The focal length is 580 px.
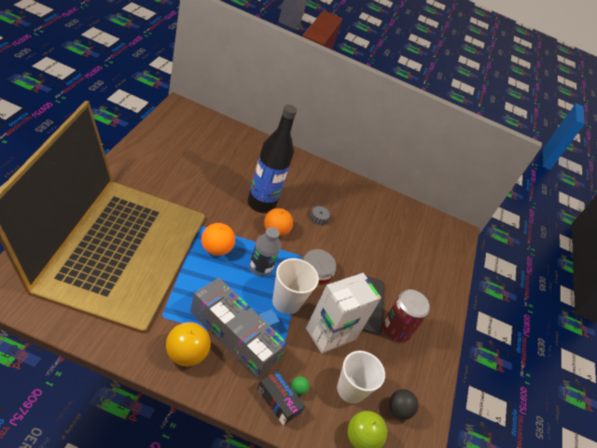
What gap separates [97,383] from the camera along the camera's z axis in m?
1.841

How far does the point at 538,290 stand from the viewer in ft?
8.720

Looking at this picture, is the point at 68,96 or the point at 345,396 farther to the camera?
the point at 68,96

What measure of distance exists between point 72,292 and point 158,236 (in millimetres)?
228

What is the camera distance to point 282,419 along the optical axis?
1.097 metres

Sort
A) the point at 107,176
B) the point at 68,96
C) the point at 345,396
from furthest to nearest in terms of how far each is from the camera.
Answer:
the point at 68,96 → the point at 107,176 → the point at 345,396

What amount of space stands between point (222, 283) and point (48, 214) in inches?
14.50

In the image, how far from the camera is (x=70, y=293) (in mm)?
1168

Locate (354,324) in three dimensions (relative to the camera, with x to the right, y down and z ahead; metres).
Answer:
(0.116, 0.209, 1.202)

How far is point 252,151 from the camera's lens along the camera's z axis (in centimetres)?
163.0

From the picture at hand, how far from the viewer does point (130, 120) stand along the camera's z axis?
8.935 ft

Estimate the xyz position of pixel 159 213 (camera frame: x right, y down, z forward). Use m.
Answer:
(-0.325, -0.025, 1.370)

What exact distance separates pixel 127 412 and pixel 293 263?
888mm

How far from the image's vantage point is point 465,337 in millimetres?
2350

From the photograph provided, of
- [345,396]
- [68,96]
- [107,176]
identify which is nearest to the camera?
[345,396]

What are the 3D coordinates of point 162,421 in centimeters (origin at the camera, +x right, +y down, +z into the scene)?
(-41.8, 61.0, 180.9)

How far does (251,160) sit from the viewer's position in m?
1.605

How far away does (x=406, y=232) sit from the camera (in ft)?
5.139

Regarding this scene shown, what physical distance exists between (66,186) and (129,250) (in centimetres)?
18.4

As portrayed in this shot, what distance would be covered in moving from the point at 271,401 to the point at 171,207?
0.536 meters

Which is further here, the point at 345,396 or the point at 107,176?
the point at 107,176

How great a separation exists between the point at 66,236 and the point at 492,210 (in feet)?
3.612
